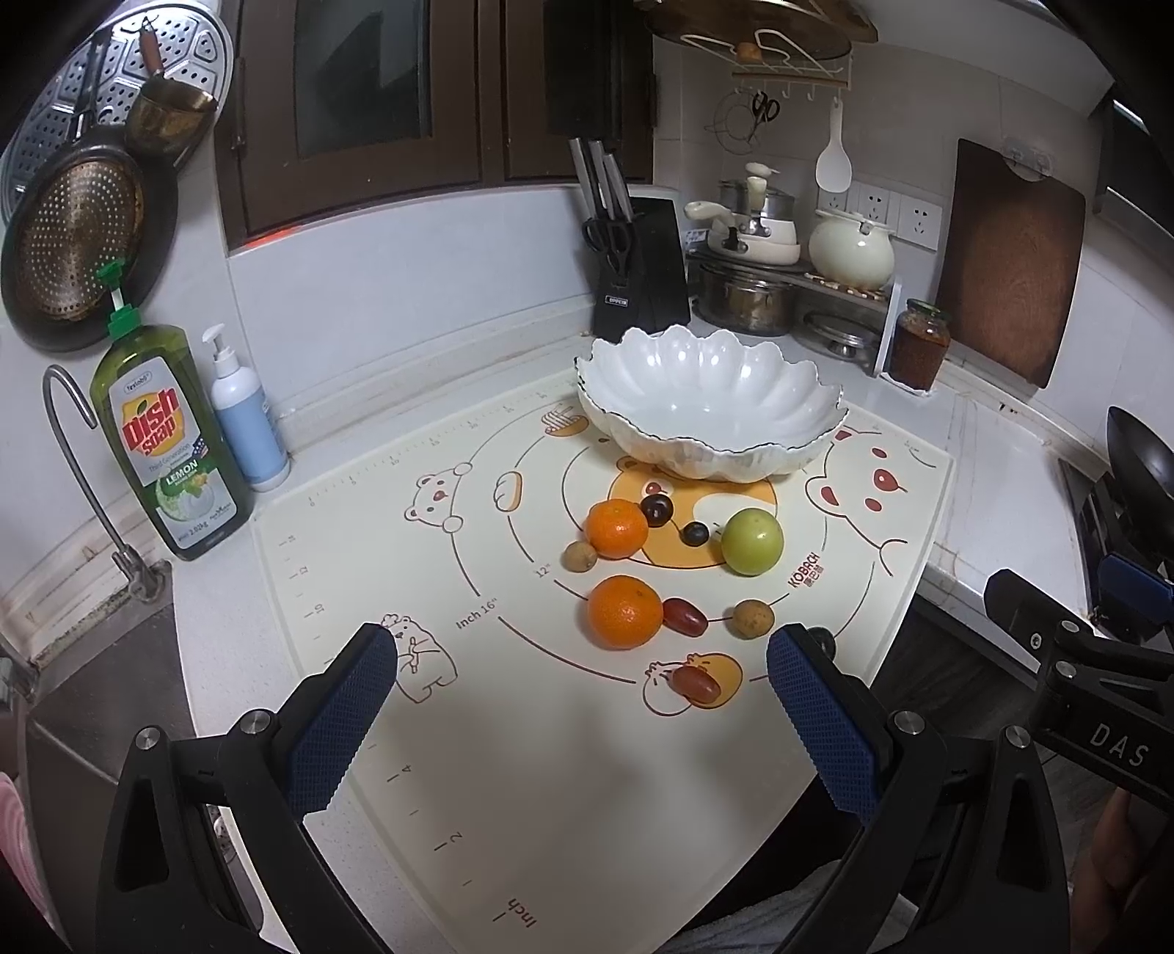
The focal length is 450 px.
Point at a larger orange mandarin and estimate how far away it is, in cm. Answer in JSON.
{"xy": [625, 610], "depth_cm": 25.9}
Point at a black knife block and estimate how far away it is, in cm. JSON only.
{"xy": [650, 299], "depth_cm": 63.5}
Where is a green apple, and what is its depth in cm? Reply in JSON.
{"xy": [752, 538], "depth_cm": 30.2}
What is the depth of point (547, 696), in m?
0.25
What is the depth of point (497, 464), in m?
0.43
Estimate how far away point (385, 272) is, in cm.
45.7
